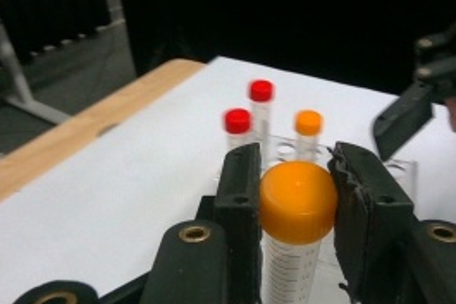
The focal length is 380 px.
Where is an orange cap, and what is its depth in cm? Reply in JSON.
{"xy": [298, 201], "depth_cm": 9.1}
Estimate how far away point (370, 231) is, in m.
0.07
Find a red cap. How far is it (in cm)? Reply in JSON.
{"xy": [260, 88], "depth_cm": 30.7}
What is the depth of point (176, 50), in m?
1.53
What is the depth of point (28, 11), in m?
2.03
